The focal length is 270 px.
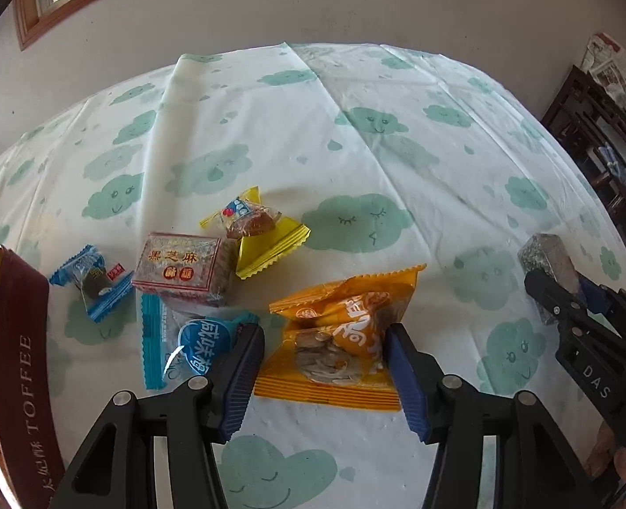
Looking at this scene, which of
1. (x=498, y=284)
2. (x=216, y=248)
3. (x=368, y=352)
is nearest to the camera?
(x=368, y=352)

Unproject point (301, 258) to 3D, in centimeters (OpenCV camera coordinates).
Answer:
(-0.7, 0.2, 15.1)

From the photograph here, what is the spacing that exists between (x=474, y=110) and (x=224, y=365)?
378 mm

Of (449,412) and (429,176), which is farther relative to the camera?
(429,176)

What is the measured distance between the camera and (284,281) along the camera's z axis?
143 millimetres

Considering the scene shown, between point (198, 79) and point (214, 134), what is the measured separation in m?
0.14

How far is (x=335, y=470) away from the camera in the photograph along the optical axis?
3.81 inches

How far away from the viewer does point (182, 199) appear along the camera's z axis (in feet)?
0.55

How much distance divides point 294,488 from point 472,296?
14.5cm

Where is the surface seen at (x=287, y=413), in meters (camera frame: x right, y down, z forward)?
(-0.013, 0.074, 0.110)

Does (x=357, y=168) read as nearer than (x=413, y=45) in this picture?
Yes

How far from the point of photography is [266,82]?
0.26 metres

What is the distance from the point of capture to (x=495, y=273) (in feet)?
0.50

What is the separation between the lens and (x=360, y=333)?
0.10m

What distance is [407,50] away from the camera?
0.37 m

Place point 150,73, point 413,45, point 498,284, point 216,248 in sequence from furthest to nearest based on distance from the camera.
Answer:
1. point 413,45
2. point 150,73
3. point 498,284
4. point 216,248

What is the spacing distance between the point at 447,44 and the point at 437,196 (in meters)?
1.29

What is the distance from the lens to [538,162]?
235mm

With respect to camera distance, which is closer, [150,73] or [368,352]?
[368,352]

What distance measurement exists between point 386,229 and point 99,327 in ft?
0.62

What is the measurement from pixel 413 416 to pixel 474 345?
0.09 meters

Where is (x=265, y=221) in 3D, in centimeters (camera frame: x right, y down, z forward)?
(-2.4, -1.7, 13.6)

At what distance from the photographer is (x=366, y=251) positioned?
0.510 ft
